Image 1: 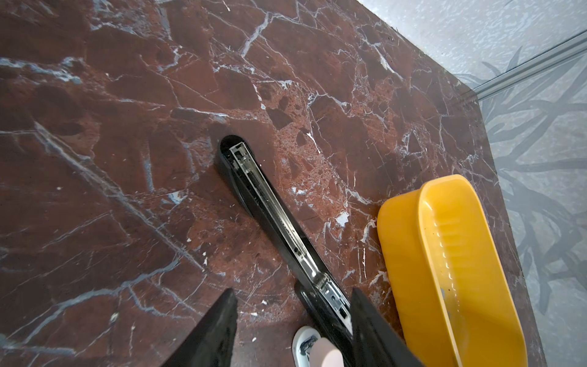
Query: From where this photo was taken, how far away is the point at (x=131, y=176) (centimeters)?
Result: About 15.1 centimeters.
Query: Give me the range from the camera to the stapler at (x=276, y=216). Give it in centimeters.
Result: About 17.3 centimeters.
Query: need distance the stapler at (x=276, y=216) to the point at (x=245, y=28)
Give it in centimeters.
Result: About 20.2 centimeters.
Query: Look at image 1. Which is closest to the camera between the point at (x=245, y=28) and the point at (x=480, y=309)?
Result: The point at (x=245, y=28).
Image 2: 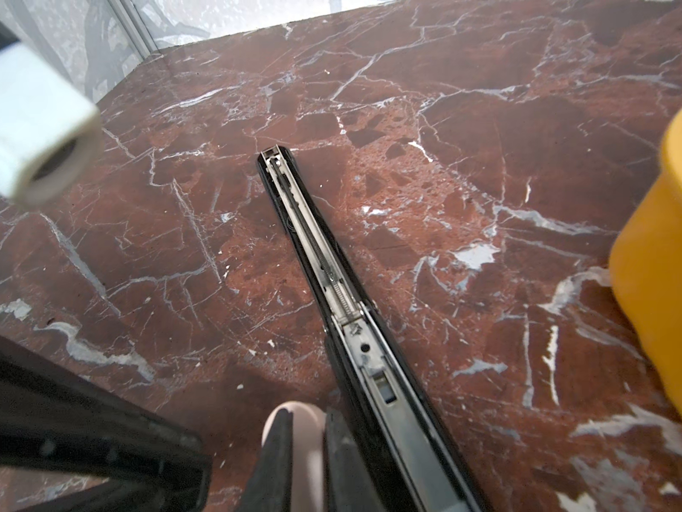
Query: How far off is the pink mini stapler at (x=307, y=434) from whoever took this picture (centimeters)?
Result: About 9.4 centimeters.
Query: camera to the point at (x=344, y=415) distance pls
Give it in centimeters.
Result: About 13.2 centimeters.
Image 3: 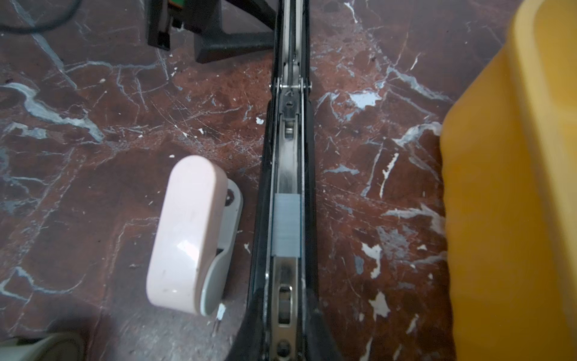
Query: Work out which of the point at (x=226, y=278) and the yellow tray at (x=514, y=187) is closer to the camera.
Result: The yellow tray at (x=514, y=187).
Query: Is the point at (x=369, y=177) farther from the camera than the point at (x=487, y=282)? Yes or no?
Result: Yes.
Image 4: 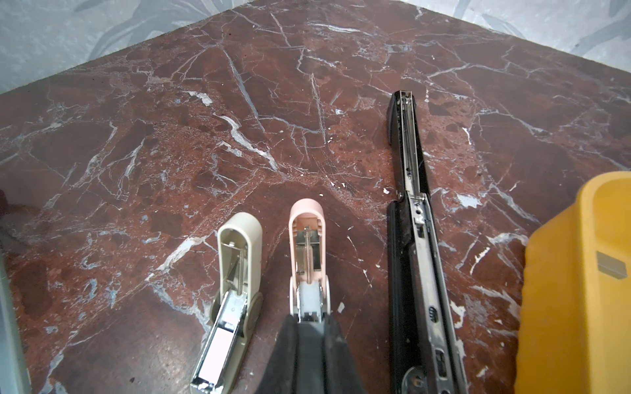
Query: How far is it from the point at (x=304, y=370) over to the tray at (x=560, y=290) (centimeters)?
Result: About 15.9 centimeters.
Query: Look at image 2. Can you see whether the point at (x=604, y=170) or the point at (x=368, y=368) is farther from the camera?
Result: The point at (x=604, y=170).
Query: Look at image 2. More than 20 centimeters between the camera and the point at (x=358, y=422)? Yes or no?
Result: No.
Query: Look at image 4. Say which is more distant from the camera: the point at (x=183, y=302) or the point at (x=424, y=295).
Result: The point at (x=183, y=302).
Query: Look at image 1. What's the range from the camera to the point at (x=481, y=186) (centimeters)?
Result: About 47.6 centimeters.
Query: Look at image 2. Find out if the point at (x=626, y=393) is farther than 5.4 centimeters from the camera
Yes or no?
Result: Yes.
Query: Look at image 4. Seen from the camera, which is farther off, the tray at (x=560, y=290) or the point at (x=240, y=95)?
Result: The point at (x=240, y=95).
